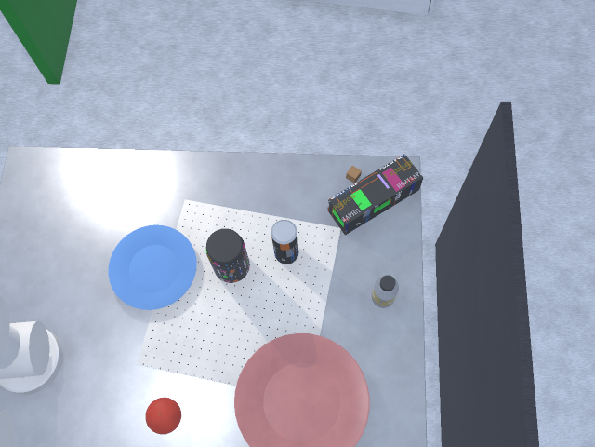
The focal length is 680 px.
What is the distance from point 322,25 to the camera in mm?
2449

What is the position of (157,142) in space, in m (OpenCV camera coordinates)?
(-0.472, -0.274, 2.292)

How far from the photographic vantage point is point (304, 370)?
1.395 m

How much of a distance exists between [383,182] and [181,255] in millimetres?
466

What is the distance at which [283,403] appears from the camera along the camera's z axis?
4.498 feet

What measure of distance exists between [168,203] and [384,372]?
0.604m

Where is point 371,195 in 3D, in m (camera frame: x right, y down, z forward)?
(0.158, -0.061, 1.470)

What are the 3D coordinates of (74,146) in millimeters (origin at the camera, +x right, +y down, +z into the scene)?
(-754, -260, 2295)

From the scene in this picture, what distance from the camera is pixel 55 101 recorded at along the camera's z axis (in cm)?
236.3

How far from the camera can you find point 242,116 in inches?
91.29

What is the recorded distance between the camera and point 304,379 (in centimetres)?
138.8

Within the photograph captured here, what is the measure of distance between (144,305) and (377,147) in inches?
43.10

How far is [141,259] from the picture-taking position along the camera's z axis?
1494 mm

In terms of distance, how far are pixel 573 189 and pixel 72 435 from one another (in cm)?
164.8

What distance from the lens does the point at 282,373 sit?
1.393 m

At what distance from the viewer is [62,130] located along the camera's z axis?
2.319m

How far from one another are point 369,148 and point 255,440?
1189 mm
